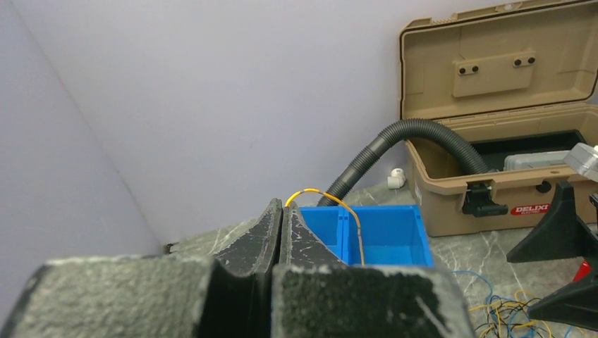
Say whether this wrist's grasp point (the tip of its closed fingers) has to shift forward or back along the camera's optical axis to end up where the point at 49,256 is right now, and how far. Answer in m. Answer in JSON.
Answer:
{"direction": "forward", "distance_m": 0.291}

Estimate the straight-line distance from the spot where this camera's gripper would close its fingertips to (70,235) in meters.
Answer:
0.51

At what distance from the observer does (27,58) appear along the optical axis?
1.694ft

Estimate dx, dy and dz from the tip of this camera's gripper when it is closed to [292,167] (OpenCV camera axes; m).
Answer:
(-0.009, -0.027, 0.654)

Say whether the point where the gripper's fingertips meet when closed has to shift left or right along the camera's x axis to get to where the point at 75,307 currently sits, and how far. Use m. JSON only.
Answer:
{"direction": "left", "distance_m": 0.017}

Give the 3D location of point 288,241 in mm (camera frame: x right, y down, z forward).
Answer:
(-3, 22, 93)

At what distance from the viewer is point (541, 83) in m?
0.73

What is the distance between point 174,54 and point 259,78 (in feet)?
0.59

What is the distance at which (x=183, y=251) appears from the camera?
797 millimetres

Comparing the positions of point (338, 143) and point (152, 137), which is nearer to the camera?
point (152, 137)

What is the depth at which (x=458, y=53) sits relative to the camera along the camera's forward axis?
0.70 meters

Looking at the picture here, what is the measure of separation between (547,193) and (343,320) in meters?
0.74

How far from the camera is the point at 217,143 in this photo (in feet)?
2.40

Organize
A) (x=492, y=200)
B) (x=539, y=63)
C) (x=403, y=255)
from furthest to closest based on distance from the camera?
(x=539, y=63) → (x=403, y=255) → (x=492, y=200)

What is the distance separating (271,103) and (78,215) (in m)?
0.44

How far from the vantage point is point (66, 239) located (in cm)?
48.4

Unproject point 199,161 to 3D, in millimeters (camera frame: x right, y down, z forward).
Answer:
(-241, -23, 745)

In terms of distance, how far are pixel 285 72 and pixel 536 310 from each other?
1.924ft

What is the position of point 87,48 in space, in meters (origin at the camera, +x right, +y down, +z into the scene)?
(-0.407, -0.236, 0.580)

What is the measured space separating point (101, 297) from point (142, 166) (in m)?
0.77

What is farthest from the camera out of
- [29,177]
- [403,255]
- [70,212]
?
[403,255]

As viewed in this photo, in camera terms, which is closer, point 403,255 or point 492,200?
point 492,200

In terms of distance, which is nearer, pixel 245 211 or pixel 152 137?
pixel 152 137

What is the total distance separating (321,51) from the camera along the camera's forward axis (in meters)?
0.67

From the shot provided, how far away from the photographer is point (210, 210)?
0.82 m

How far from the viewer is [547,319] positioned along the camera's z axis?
1.026 feet

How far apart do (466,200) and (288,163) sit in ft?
1.37
